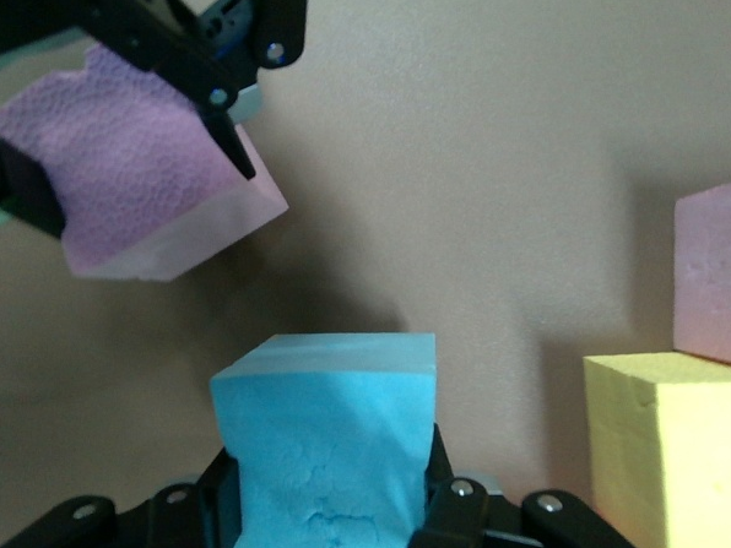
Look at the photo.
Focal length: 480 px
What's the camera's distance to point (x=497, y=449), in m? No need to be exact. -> 0.20 m
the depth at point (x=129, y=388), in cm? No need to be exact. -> 21 cm
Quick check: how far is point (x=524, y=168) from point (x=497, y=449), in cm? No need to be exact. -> 12 cm
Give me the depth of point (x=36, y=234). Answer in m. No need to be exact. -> 0.22 m
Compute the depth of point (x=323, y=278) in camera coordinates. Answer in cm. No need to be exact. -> 21 cm
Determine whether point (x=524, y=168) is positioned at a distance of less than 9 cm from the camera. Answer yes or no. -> no
